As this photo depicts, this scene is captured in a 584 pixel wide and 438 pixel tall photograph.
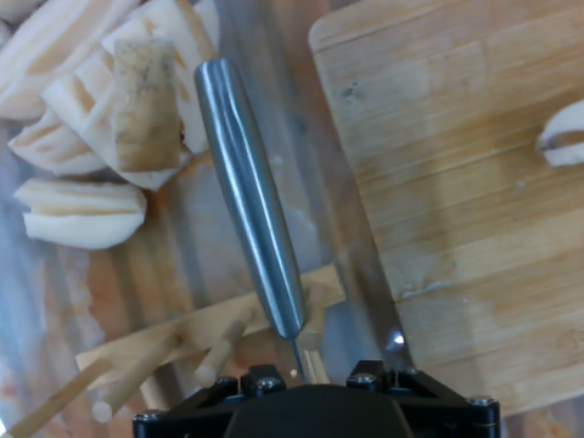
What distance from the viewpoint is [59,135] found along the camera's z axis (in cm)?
29.5

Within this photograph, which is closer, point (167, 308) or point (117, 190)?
point (117, 190)

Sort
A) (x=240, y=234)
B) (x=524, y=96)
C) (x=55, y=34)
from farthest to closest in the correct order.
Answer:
(x=55, y=34) → (x=524, y=96) → (x=240, y=234)

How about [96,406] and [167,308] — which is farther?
[167,308]

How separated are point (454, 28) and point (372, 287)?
146mm

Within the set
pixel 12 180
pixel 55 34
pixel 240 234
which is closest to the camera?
pixel 240 234

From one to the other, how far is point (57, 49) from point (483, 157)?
0.233 metres

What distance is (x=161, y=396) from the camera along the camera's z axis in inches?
12.97

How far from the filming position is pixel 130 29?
265 mm

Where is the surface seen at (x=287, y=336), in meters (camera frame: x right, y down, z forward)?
(-0.002, 0.047, 0.221)

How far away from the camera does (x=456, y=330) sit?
0.293 metres

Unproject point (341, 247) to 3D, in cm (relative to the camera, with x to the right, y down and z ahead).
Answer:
(2.8, 1.6, 31.4)

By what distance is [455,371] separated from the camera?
29.5 cm

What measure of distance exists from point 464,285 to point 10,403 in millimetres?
279

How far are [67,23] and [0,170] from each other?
0.316 feet

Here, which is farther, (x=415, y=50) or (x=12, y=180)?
(x=12, y=180)

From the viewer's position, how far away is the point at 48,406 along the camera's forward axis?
259 millimetres

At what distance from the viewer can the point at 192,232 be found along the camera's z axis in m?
0.322

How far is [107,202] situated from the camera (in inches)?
11.97

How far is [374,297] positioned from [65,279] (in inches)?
7.18

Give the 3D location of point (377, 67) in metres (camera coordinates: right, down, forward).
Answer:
(0.045, -0.079, 0.288)

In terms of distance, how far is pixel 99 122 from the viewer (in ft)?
0.895

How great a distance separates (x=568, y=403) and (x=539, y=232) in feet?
0.340
